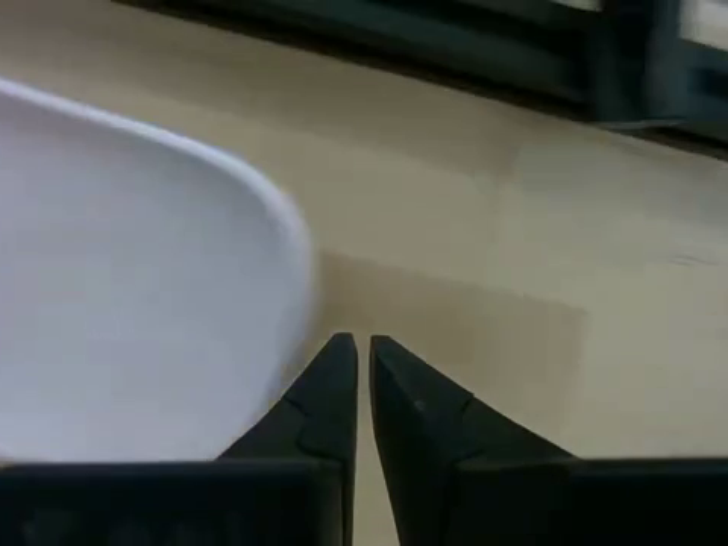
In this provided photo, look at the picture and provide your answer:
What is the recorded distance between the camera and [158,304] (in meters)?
0.127

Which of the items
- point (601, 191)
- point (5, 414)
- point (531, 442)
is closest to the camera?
point (531, 442)

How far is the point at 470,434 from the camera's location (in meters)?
0.066

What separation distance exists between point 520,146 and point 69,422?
5.67 inches

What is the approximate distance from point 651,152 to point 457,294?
0.232 ft

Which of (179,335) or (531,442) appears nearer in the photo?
(531,442)

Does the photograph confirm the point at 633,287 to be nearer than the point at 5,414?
No

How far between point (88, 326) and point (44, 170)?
42 mm

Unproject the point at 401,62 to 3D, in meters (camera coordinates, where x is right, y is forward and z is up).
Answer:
(0.010, 0.137, 0.058)

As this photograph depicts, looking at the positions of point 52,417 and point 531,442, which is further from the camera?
point 52,417

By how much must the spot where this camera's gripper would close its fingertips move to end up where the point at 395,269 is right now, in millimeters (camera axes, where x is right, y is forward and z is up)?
(6, 28, 19)

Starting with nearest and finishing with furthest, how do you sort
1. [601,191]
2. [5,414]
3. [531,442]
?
[531,442] < [5,414] < [601,191]

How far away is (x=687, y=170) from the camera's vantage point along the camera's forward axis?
15.1 centimetres

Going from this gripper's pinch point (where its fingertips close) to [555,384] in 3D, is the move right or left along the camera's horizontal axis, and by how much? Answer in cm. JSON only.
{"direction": "right", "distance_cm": 5.2}

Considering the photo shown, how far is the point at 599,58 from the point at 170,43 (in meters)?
0.113

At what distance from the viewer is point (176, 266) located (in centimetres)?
12.7

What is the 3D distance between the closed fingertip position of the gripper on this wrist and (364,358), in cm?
2.8

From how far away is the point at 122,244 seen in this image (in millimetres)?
125

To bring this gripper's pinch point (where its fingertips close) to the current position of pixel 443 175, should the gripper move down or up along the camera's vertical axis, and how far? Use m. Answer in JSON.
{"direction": "up", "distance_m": 0.046}

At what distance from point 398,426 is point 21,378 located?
101 millimetres

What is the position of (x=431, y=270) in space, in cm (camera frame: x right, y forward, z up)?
(1.8, 14.0, 0.1)

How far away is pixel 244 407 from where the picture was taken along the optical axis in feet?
0.428

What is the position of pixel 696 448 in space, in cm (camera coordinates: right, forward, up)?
(9.8, 15.3, -5.2)

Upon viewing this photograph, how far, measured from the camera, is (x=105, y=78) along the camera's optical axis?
0.412ft

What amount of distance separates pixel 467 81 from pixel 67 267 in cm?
11.9

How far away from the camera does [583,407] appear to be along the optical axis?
0.147m

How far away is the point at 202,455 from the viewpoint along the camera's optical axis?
12.9 centimetres
